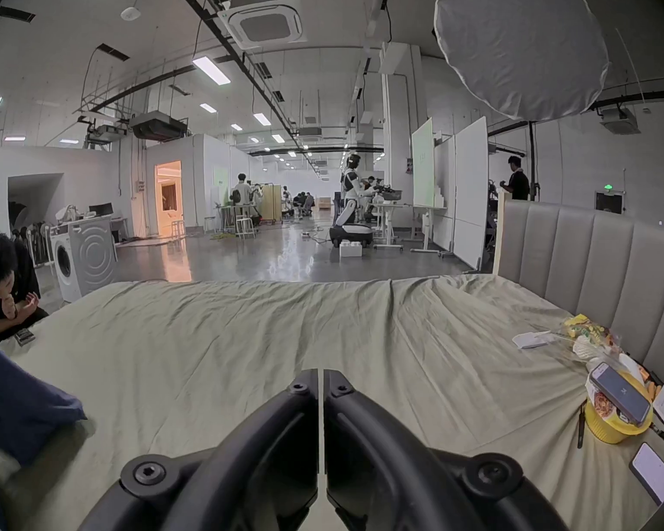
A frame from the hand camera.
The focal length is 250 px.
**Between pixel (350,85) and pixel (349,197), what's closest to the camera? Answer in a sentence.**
The nearer one is pixel (349,197).

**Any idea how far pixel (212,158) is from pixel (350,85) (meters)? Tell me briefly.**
Approximately 4.67 meters.

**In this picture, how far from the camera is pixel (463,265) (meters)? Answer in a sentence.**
It's about 2.99 meters away.

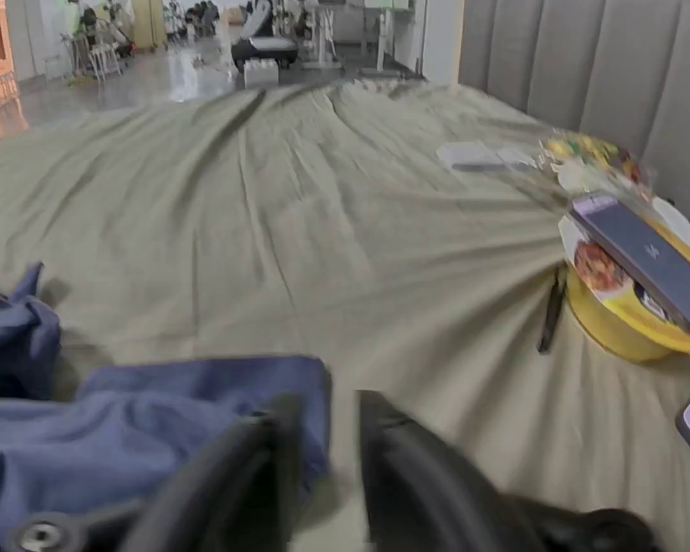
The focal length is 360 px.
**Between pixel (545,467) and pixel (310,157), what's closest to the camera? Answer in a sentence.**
The nearer one is pixel (545,467).

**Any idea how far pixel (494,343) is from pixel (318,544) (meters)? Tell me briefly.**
Approximately 0.18 meters.

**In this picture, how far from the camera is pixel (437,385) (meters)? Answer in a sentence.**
It's about 0.23 meters away.

